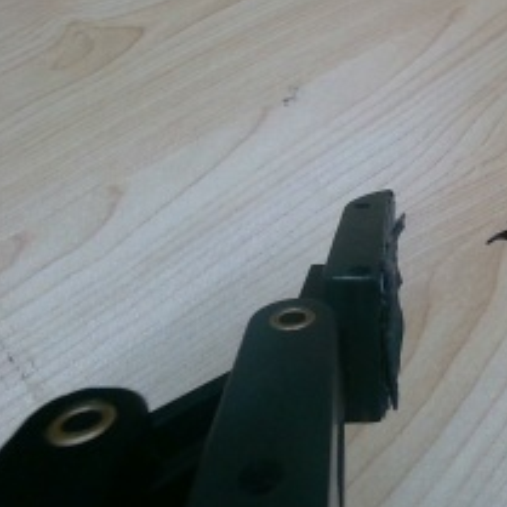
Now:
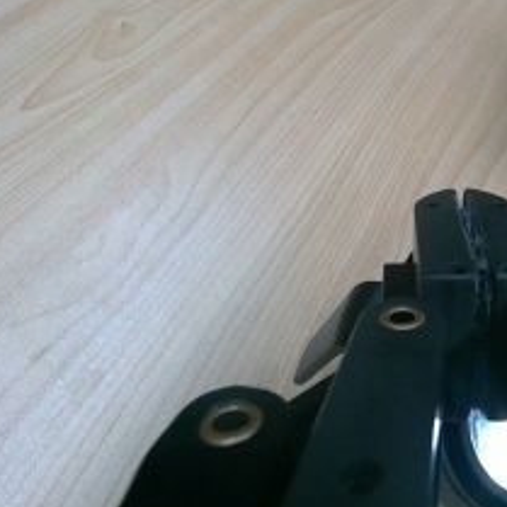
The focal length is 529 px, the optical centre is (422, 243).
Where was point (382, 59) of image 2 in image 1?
out of view
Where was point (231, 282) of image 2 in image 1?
out of view
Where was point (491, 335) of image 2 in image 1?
on the gripper
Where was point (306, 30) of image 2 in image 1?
out of view
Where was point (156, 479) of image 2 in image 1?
on the gripper
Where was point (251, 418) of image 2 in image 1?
on the gripper
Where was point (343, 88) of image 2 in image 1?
out of view
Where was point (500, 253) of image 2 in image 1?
on the gripper
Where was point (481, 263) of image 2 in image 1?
on the gripper
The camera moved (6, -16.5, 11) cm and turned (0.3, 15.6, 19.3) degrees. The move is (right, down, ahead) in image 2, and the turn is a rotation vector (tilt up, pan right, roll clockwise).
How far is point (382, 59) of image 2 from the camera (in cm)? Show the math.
Same point in image 1: out of view, so can't triangulate
Depth ~ 28.7 cm
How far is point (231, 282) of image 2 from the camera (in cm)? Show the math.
Same point in image 1: out of view, so can't triangulate
Depth ~ 20.1 cm
